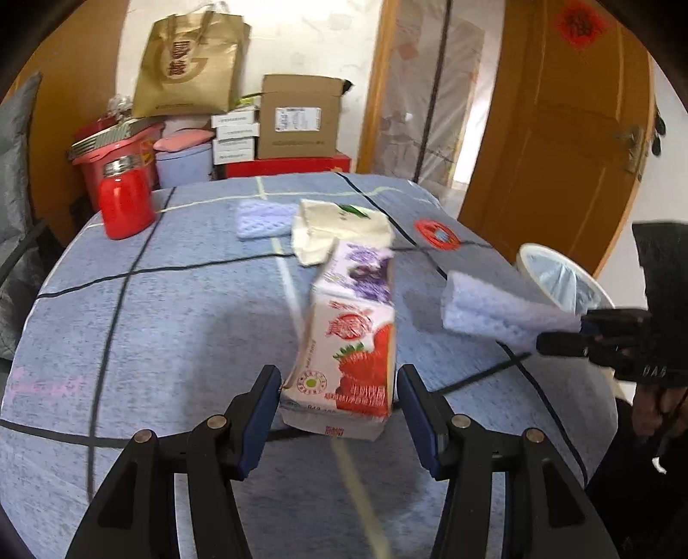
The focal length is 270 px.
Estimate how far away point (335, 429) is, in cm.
11.6
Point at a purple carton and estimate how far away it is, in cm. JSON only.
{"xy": [369, 270], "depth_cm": 18.7}
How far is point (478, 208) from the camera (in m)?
1.338
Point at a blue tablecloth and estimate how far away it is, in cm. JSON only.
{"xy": [171, 326], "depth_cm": 16.7}
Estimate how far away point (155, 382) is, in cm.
13.3
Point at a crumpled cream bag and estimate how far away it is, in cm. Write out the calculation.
Position in the image: (339, 227)
Opposite edges: (291, 233), (393, 233)
Size in pixels = 393 - 291 = 102 px
Physical size ≈ 9.9 cm
Depth = focal length × physical size / size in pixels = 270 × 9.9 / 102 = 26.2 cm
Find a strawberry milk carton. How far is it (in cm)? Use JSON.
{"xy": [344, 366], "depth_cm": 12.5}
